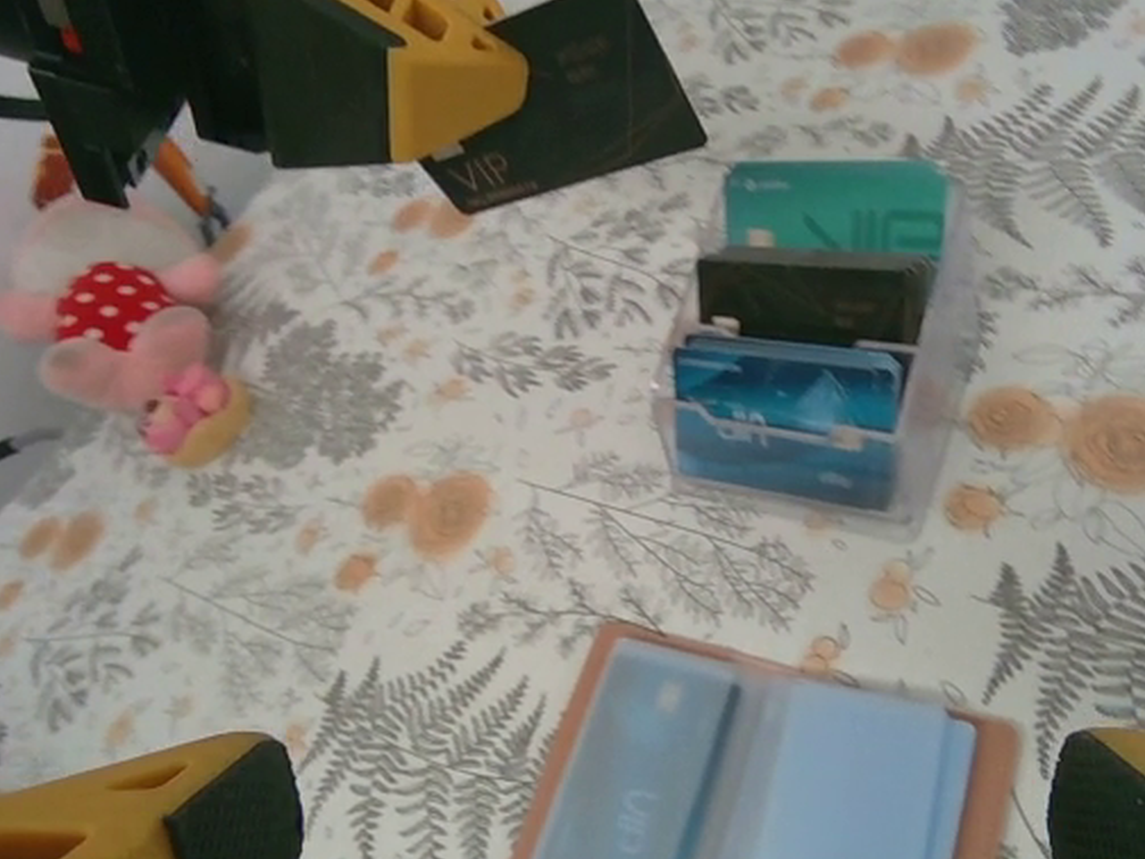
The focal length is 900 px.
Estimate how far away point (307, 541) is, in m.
0.46
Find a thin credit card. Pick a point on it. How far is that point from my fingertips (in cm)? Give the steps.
Where the fingertips would meet: at (675, 776), depth ≈ 9.4 cm
Thin credit card: at (605, 110), depth ≈ 24.3 cm
Ahead = object depth - fingertip depth = 24.3 - 9.4 = 14.9 cm
Right of the fingertips ≈ -1.8 cm
Down from the fingertips ≈ -12.7 cm
Straight-line distance = √(ahead² + right² + down²) = √(14.9² + (-1.8)² + (-12.7)²) = 19.7 cm
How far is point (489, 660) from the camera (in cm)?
37.8
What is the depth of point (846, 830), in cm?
27.7
